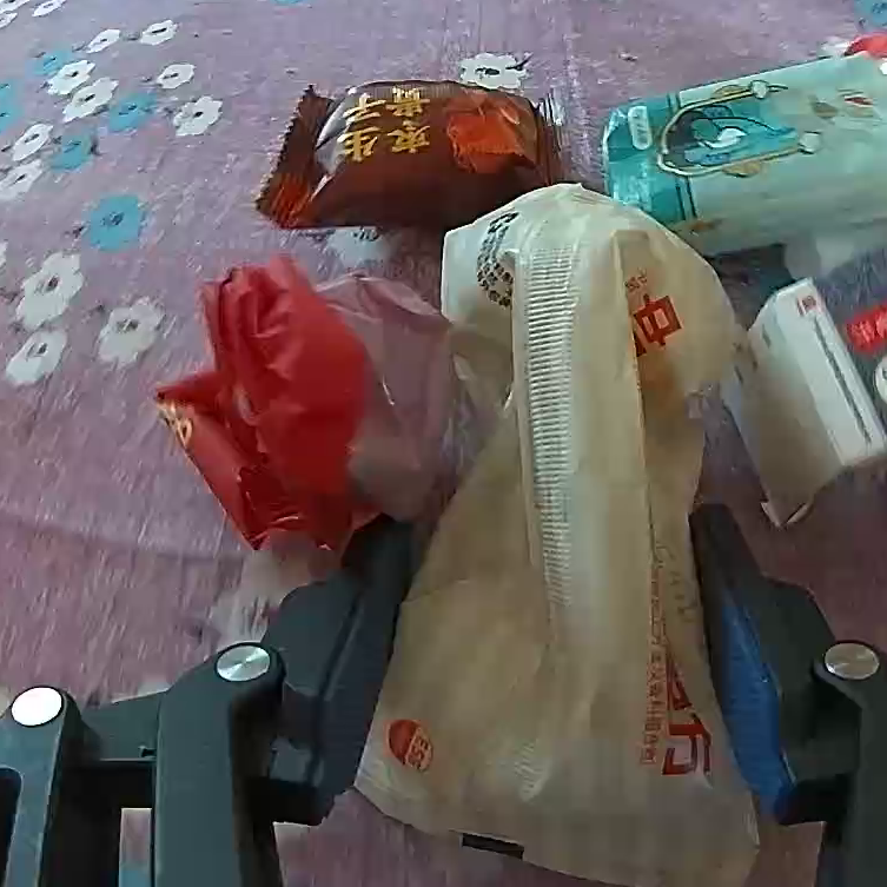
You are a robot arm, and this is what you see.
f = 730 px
To end up at the teal tissue pack, should the brown snack packet be nudged left or right?

right

Seen from the wrist camera, is moving the cream plastic bag at <575, 495> toward the teal tissue pack a move to the right or to the left?

right

In terms of the image's left and right, which way does the red wrapper go to reach the cream plastic bag at <575, 495>?

right

To reach where the brown snack packet sits, must the red wrapper move closer to the camera or farther from the camera?

farther

As seen in the frame, should the brown snack packet be carried up or down to reach the cream plastic bag at <575, 495>?

down

If the cream plastic bag at <575, 495> stays put, does the brown snack packet need a nudge closer to the camera or farther from the camera to meet it?

closer

